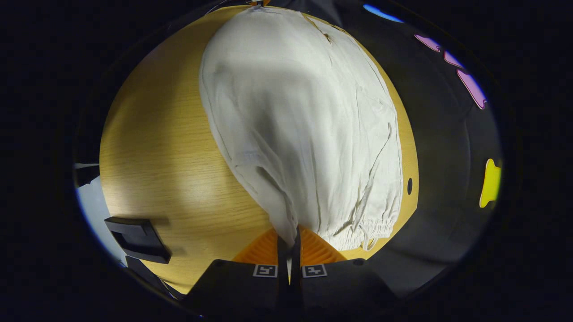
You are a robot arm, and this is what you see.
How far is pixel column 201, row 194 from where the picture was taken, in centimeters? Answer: About 11.4cm.
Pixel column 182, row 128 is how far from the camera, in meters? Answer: About 0.105m.
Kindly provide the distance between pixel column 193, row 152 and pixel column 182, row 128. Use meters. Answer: About 0.030m.
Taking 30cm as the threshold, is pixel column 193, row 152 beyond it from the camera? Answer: No.
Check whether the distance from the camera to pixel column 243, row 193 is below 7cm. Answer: No.
